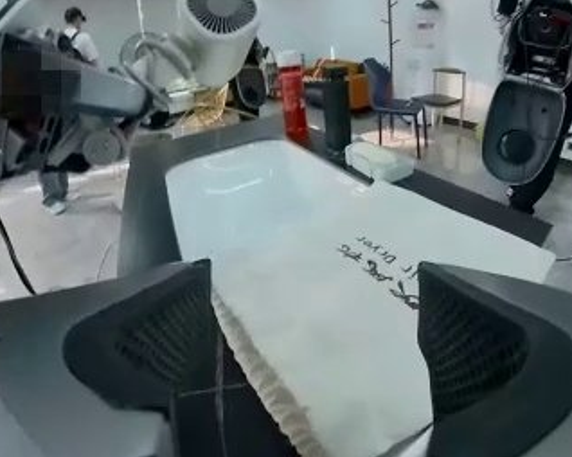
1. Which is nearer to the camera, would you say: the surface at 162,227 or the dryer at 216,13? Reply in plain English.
Looks like the dryer at 216,13.
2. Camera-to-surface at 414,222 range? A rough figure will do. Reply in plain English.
Approximately 33 cm.
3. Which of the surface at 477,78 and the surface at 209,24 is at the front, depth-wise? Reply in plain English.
The surface at 209,24 is closest.
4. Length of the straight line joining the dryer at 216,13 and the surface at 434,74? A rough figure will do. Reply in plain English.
My estimate is 294 cm.
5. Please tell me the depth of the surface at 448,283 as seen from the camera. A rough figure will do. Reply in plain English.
Its depth is about 7 cm.
